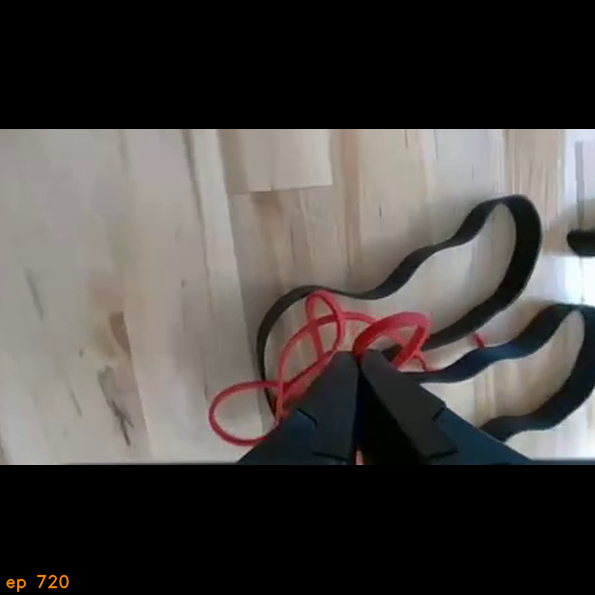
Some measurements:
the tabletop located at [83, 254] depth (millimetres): 159
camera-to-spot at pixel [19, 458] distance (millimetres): 160
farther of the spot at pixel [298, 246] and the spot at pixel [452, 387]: spot at pixel [452, 387]
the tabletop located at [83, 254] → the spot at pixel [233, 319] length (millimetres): 59
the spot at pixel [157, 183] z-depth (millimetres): 163
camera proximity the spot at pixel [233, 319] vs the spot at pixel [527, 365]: spot at pixel [233, 319]
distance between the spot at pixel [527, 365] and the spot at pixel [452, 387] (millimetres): 46
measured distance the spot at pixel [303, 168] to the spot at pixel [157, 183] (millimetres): 56
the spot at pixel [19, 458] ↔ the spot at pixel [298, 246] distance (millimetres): 128
